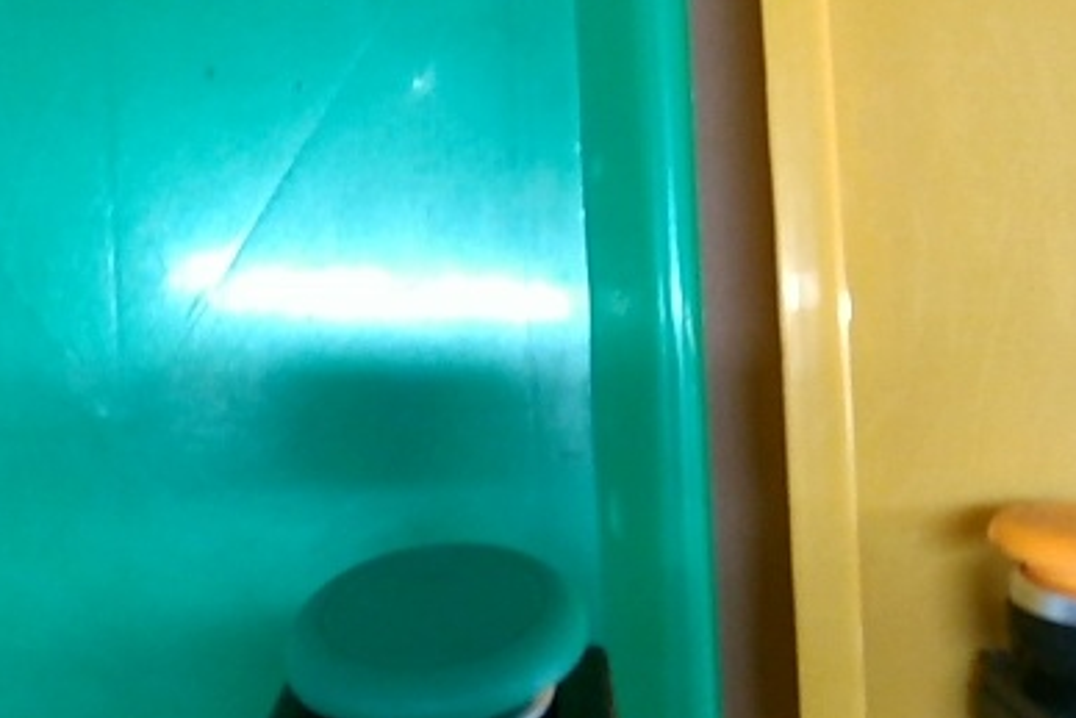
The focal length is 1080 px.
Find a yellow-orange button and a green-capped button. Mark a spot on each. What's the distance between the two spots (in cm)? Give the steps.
Yellow-orange button: pixel (1074, 550), depth ≈ 22.4 cm
Green-capped button: pixel (434, 641), depth ≈ 13.5 cm
Gap across the image ≈ 12.7 cm
Depth gap = 22.4 - 13.5 = 8.9 cm
Distance = sqrt(gap across the image^2 + depth gap^2) = sqrt(12.7^2 + 8.9^2) = 15.5 cm
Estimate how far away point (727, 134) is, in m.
0.25
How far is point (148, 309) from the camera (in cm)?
24.0
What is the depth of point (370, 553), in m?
0.24
